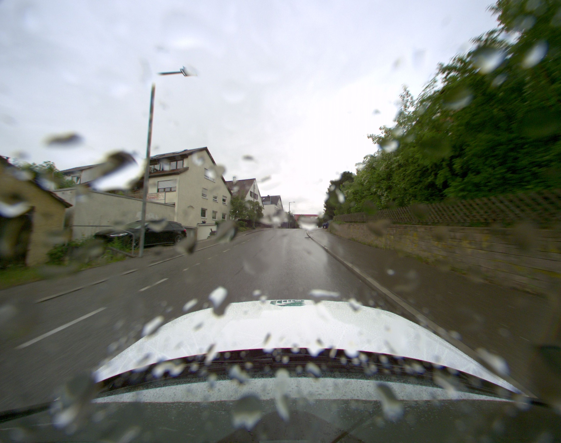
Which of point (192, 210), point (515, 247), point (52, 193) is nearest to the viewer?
point (515, 247)

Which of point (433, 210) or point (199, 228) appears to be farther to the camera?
point (199, 228)

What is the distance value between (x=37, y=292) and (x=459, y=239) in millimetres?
9885

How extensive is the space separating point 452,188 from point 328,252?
5.56 meters

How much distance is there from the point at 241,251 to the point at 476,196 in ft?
30.9

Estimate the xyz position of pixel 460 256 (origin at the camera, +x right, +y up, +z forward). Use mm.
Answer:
(4484, -901, 5348)

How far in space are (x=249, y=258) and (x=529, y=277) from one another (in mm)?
7666

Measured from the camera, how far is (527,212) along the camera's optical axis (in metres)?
3.97

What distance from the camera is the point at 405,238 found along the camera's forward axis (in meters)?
7.93

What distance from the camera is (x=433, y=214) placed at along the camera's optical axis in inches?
259

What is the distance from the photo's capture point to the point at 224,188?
3219 centimetres

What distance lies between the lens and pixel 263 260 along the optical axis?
331 inches

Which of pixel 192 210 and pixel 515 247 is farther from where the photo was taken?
pixel 192 210

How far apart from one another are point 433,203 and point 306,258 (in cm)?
474

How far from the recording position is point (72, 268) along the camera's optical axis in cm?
754

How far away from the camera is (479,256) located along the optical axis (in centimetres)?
484

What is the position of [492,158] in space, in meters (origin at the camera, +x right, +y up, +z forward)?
(5.30, 1.56, 5.35)

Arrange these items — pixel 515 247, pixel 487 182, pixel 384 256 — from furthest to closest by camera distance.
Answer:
pixel 384 256 → pixel 487 182 → pixel 515 247

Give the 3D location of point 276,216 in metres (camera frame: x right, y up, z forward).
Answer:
(-2.40, 1.07, 59.98)

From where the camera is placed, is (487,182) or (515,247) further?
(487,182)

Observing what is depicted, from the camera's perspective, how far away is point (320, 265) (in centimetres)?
725

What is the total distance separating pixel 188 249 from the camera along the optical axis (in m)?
11.1

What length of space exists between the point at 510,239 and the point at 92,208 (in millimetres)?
15262
